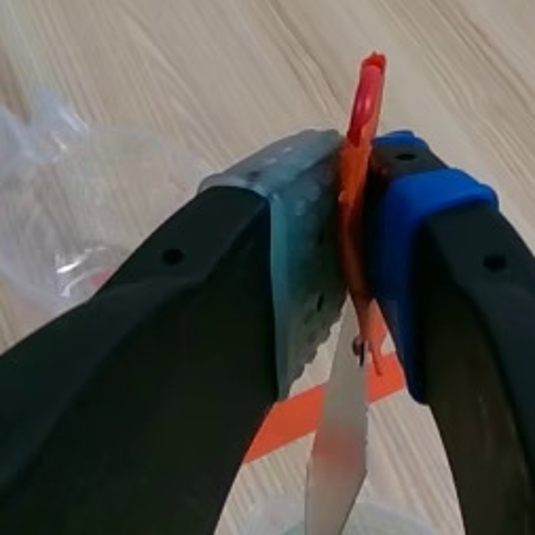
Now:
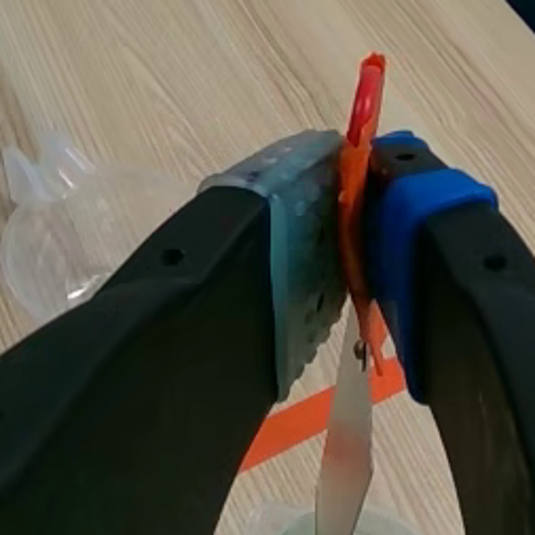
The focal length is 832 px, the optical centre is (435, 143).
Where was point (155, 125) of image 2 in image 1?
[156, 96]
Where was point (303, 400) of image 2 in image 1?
[309, 389]
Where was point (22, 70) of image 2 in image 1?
[16, 35]
